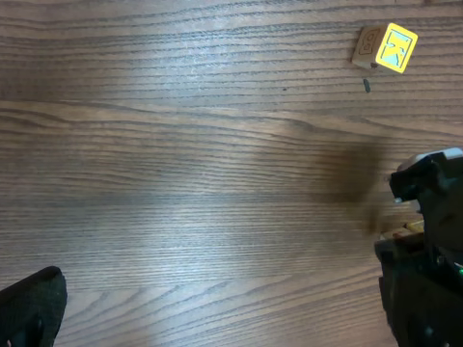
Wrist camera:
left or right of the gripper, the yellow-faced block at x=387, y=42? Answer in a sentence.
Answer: To center on the yellow-faced block at x=387, y=42, the arm must translate right.
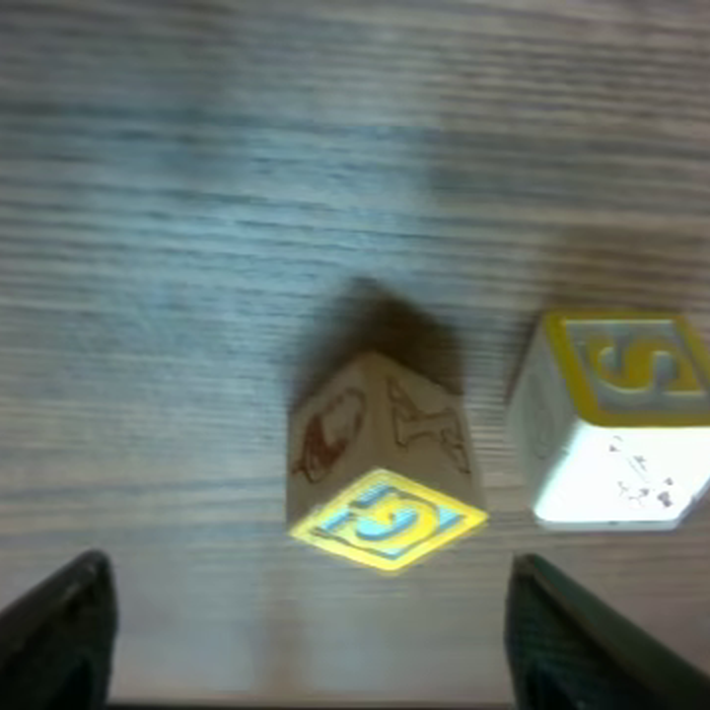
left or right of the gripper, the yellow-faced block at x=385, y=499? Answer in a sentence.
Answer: To center on the yellow-faced block at x=385, y=499, the arm must translate right.
